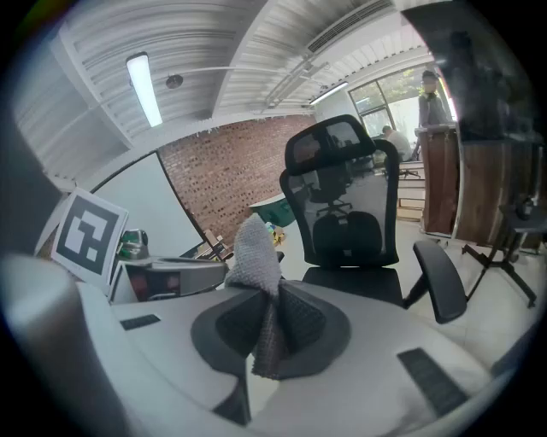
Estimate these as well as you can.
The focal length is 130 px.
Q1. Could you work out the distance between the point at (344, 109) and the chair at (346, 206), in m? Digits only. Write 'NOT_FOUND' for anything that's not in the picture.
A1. 3.82

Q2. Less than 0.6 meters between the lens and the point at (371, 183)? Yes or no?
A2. Yes

